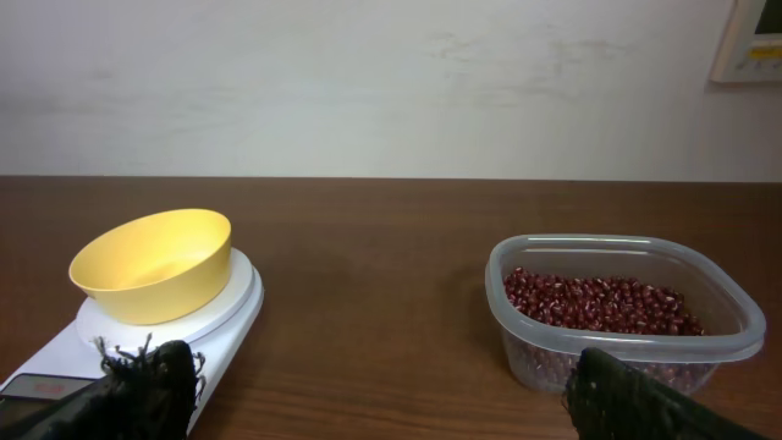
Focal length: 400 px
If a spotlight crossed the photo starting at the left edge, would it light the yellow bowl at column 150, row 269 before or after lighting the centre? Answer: Before.
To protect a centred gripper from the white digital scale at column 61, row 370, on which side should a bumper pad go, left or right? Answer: Left.
